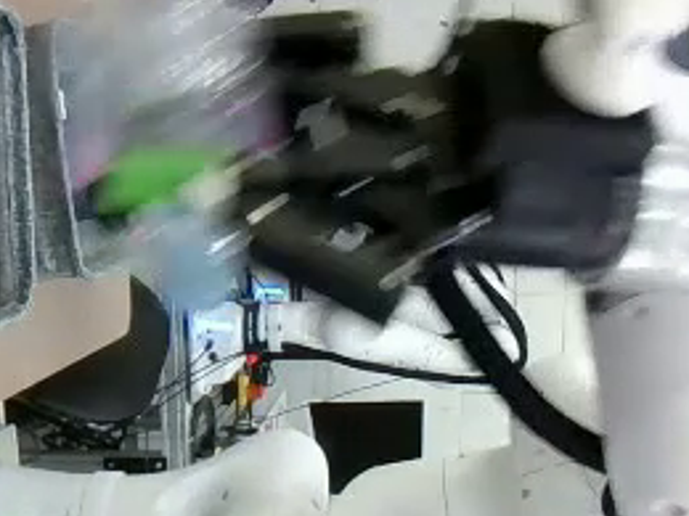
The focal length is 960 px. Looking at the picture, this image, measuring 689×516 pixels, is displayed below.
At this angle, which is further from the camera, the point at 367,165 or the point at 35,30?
the point at 35,30

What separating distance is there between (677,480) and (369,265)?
0.18 metres

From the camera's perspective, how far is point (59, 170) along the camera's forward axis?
74.1 centimetres

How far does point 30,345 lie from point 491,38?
2.101 ft

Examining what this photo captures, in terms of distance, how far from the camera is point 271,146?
0.32m

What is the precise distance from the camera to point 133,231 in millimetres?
305

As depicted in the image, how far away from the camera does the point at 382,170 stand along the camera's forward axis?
1.062ft

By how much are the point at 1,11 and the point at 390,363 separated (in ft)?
5.11

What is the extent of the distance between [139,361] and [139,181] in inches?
56.61

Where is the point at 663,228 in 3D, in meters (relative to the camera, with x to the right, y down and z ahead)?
(0.118, -0.013, 0.341)

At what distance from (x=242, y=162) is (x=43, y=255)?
19.32 inches

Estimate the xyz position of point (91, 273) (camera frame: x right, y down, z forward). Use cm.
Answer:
(-21.5, 1.1, 80.0)

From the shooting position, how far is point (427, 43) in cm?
354.1

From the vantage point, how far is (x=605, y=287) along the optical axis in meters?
0.38

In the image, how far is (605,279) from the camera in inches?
14.29

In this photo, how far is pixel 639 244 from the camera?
34.5cm

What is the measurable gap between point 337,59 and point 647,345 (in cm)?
17.3

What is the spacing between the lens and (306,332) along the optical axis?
2.17m

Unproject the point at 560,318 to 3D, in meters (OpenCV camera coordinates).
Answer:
(0.802, 0.211, 3.492)
